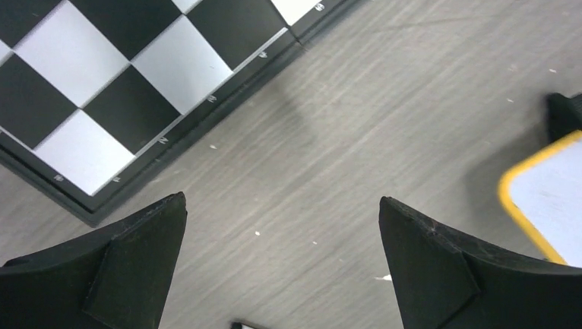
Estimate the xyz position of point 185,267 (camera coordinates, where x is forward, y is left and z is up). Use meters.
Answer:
(0.238, 0.077, -0.075)

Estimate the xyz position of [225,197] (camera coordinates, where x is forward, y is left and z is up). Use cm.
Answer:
(22.1, 4.4, -2.2)

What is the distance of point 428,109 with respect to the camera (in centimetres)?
22.4

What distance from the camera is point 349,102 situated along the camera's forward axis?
21.1 centimetres

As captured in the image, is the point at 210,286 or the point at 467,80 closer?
the point at 467,80

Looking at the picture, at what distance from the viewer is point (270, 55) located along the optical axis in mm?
170

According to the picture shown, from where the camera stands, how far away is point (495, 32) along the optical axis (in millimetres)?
211

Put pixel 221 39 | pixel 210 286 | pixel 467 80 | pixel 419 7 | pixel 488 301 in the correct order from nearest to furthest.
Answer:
pixel 488 301 → pixel 221 39 → pixel 419 7 → pixel 467 80 → pixel 210 286

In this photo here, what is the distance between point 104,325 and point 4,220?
0.568 ft

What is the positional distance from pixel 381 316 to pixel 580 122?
8.52 inches

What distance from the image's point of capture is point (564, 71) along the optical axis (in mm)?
233

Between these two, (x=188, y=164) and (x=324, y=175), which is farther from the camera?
(x=324, y=175)

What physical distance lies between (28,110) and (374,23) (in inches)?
7.52

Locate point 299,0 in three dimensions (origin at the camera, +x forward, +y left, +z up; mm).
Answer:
(162, -4, 82)

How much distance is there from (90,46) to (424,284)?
17.3 cm

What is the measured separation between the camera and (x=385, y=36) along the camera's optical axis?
0.651ft

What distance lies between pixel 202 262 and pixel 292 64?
153mm

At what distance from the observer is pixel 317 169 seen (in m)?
0.226

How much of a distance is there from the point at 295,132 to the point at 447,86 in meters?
0.108

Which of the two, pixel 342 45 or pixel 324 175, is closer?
pixel 342 45

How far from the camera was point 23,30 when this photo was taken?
0.145 meters

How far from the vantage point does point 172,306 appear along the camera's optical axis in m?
0.251

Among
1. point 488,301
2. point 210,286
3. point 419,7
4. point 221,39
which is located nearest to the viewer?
point 488,301
